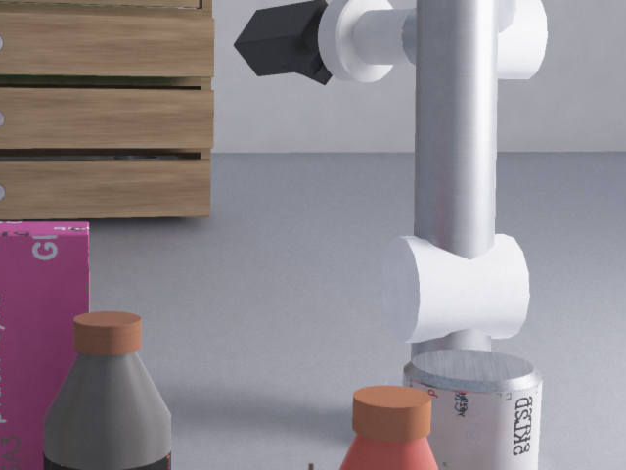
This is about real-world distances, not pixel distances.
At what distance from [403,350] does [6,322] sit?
22.73 inches

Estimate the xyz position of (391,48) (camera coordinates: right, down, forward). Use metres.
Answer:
(0.071, -0.167, 1.056)

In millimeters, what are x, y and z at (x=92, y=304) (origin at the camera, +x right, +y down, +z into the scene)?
(-236, 74, 1248)

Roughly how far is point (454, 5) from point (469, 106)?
0.223 ft

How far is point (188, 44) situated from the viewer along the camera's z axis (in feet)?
5.75

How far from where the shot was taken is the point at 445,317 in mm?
794

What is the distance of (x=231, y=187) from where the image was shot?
7.774 feet

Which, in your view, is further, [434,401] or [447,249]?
[447,249]

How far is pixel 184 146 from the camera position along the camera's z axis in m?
1.77

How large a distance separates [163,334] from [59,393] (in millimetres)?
605

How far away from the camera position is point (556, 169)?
2.92m

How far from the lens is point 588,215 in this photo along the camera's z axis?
2064 mm

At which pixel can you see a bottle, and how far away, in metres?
(107, 402), 0.505 metres

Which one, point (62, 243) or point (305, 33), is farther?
point (305, 33)

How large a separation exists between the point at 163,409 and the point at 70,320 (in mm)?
76

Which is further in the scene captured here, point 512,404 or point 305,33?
point 305,33

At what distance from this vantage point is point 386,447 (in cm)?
44.0

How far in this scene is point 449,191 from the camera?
0.80 meters

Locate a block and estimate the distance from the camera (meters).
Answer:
(280, 35), 1.158 meters
